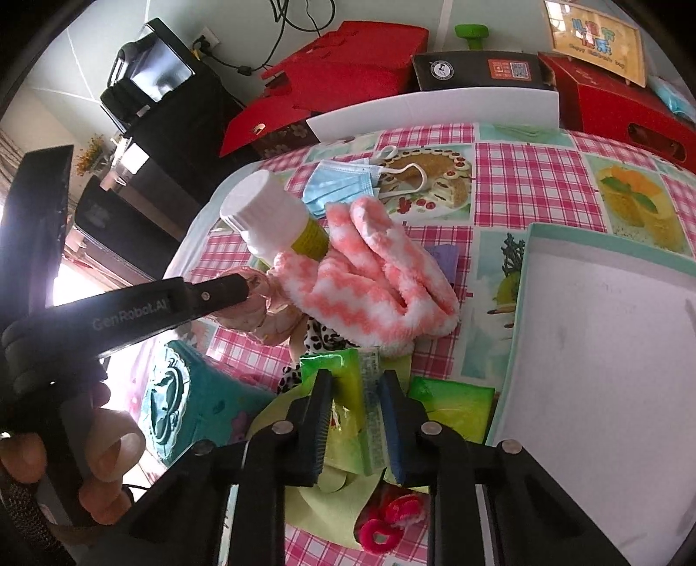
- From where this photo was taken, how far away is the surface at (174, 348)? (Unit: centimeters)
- The surface at (174, 348) is at a depth of 15.6 cm.
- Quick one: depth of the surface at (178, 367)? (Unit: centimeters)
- The range from the camera to the surface at (178, 367) is 14.2 cm.
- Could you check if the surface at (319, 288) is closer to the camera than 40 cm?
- Yes.
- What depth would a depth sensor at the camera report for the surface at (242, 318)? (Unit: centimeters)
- From the lens, the surface at (242, 318) is about 17.0 cm away.
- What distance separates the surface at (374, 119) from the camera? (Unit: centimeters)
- From the lens, the surface at (374, 119) is about 34.0 cm away.
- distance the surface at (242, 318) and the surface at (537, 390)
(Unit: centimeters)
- Taking depth into account, the surface at (242, 318) and the surface at (537, 390) are 19.3 cm apart.
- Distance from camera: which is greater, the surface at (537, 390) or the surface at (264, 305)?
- Comparing how far the surface at (537, 390) and the surface at (264, 305) are from the camera, the farther is the surface at (264, 305).
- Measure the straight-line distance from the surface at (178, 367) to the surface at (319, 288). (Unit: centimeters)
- The distance of the surface at (178, 367) from the surface at (319, 288) is about 10.6 cm.
